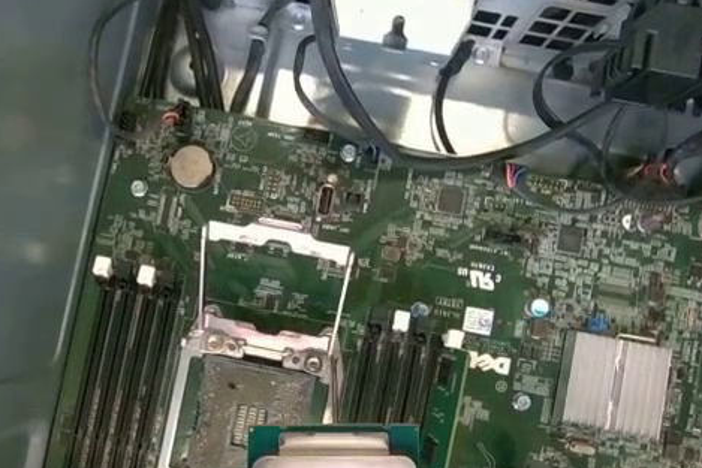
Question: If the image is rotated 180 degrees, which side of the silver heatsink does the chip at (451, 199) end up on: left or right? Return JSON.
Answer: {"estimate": "right"}

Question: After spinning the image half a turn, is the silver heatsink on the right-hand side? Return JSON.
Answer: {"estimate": "no"}

